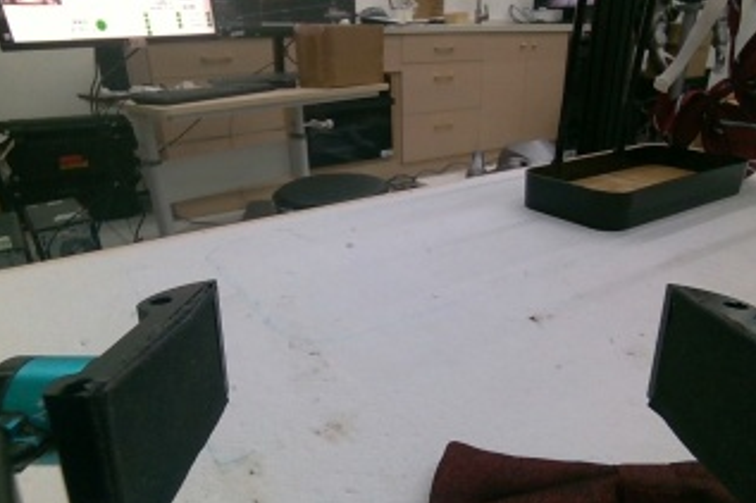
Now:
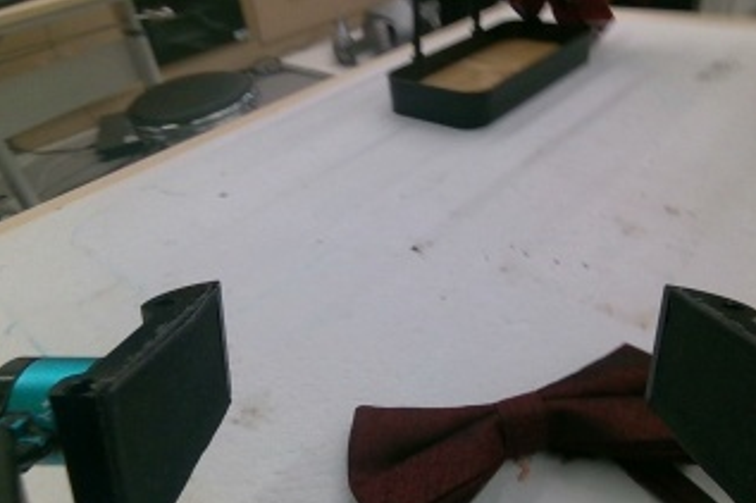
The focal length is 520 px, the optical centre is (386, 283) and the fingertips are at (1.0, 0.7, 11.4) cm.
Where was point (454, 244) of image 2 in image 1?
[576, 321]
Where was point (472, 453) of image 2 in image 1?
out of view
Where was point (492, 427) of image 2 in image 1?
[610, 487]
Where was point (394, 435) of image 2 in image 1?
[490, 474]
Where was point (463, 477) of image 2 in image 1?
out of view
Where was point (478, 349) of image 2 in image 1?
[594, 420]
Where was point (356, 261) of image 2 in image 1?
[469, 318]
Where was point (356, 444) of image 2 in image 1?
[443, 476]
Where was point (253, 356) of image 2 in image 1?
[349, 379]
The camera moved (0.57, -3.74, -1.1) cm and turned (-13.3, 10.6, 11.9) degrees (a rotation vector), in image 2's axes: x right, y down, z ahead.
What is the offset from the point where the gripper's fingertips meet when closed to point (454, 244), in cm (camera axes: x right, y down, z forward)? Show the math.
Match in image 1: (576, 321)
Lens distortion: small
Corrected for the turn = (576, 321) rotated by (13.3, -10.6, -11.9) degrees = (467, 172)
Shift in y = 172 - 244 = -72 px
Pixels from centre = 172 - 283 = -111 px
Depth = (focal length · move down - pixels from centre · move ahead) / shift = (520 · (-3.74) - (-111) · (-1.1)) / (-72) = (-1944.8 - 122.1) / (-72) = -2066.9 / (-72) = 28.7 cm
Right of the camera = (x - centre x) · depth / focal length = (454 - 386) · 28.7 / 520 = 3.8 cm
Down from the camera = (y - centre y) · depth / focal length = (244 - 283) · 28.7 / 520 = -2.2 cm
Offset = (right, down, depth) - fingertips = (3.8, -2.2, 28.7) - (1.0, 0.7, 11.4) = (2.8, -2.9, 17.3) cm
Between the fingers? no
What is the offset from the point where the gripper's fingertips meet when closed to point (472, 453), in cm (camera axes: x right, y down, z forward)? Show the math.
Match in image 1: out of view, so can't triangulate
Estimated depth ≈ 16.6 cm
Right of the camera = (x - centre x) · depth / focal length = (472 - 386) · 16.6 / 520 = 2.7 cm
Down from the camera = (y - centre y) · depth / focal length = (453 - 283) · 16.6 / 520 = 5.4 cm
Offset = (right, down, depth) - fingertips = (2.7, 5.4, 16.6) - (1.0, 0.7, 11.4) = (1.7, 4.7, 5.2) cm
Between the fingers? no
